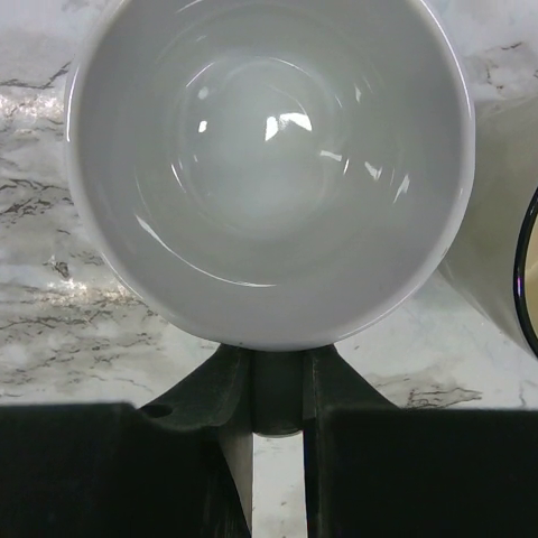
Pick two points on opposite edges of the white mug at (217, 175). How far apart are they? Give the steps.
True size ≈ 8.5 cm
Endpoints: (68, 175), (472, 175)
Size in the image = 472 − 68 = 404 px
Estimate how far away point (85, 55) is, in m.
0.08
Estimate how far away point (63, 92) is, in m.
0.16
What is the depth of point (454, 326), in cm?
21.3
